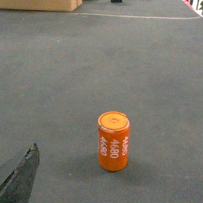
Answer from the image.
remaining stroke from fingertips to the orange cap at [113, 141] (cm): 18
